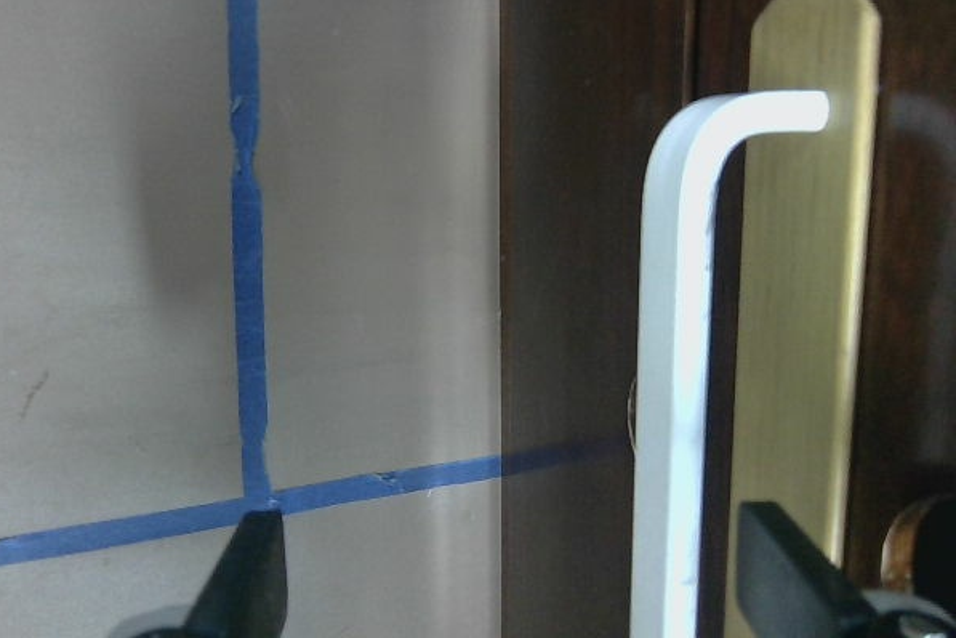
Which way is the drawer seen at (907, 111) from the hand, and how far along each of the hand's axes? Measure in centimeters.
Head 6.7 cm right, 8.6 cm up and 2.4 cm back.

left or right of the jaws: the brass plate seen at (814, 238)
That's right.

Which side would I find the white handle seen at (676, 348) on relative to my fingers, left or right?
I'm going with right.

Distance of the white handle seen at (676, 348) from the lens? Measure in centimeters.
13.8 cm.

